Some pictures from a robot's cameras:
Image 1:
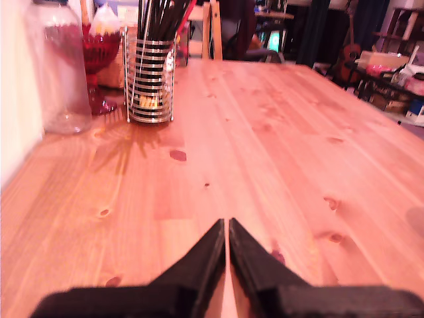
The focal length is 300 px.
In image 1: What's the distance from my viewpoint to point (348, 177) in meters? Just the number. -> 0.477
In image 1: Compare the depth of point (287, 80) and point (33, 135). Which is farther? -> point (287, 80)
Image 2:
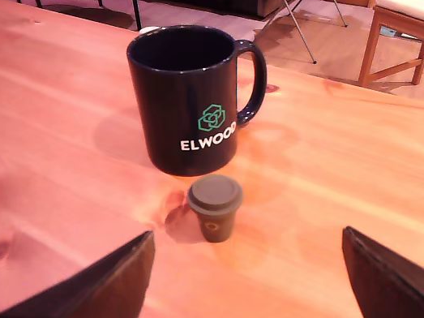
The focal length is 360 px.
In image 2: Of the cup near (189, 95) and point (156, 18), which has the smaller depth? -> cup near (189, 95)
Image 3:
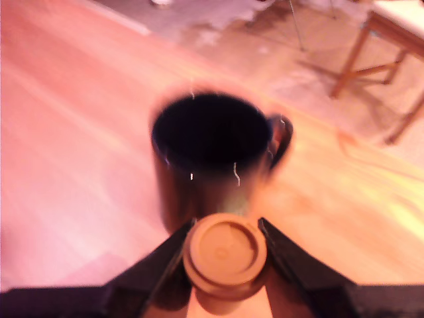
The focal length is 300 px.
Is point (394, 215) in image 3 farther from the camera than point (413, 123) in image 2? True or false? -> false
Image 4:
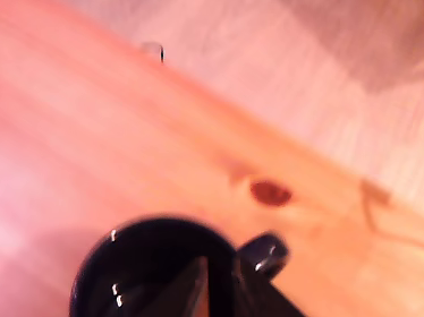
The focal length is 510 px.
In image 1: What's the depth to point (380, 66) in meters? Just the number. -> 2.511
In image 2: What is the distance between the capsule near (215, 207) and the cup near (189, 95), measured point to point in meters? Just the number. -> 0.082
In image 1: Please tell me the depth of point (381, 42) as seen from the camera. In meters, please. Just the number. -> 3.427
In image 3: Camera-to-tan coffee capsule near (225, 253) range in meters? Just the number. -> 0.100
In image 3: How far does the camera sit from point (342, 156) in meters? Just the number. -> 0.323
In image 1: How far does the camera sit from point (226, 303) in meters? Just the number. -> 0.273
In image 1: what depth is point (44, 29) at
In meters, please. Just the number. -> 0.416
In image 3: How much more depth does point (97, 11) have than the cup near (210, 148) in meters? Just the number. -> 0.244
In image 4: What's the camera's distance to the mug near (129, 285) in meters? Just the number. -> 0.285
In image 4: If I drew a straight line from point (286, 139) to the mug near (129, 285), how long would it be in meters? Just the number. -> 0.163
